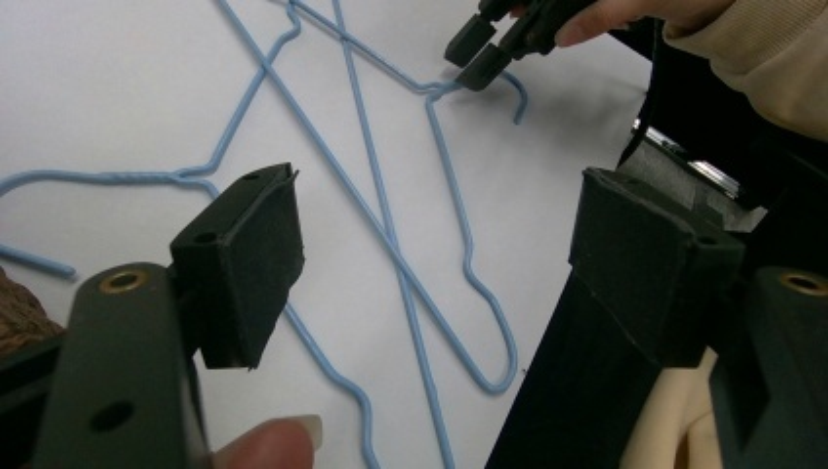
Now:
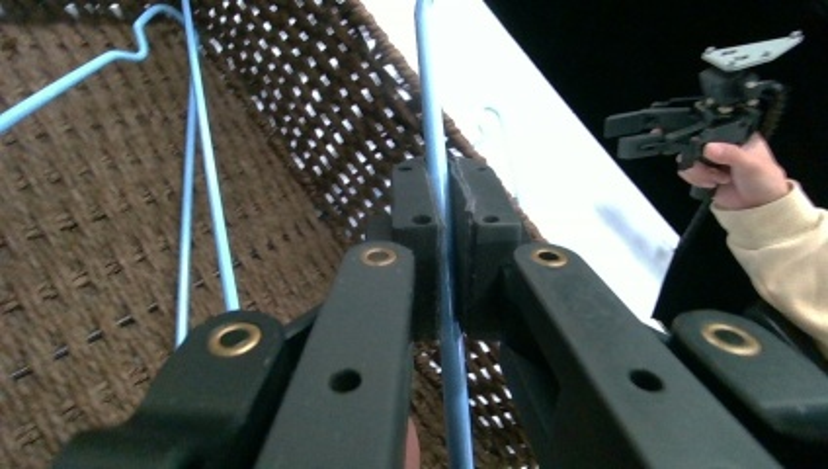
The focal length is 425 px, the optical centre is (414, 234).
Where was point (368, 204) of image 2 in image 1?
out of view
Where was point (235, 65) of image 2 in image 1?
out of view
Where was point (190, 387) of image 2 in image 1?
on the gripper
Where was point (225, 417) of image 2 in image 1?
on the gripper
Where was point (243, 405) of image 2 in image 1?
on the gripper
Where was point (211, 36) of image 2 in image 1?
out of view
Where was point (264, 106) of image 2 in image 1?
out of view
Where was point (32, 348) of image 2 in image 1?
out of view
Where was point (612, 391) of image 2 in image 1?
on the gripper
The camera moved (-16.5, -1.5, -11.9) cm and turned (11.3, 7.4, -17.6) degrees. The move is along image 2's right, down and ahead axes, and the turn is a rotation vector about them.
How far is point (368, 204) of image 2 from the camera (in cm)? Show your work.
Match in image 1: out of view, so can't triangulate
Depth by eye ≈ 24.9 cm
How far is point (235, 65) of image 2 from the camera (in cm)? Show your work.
Match in image 1: out of view, so can't triangulate
Depth by eye ≈ 28.1 cm
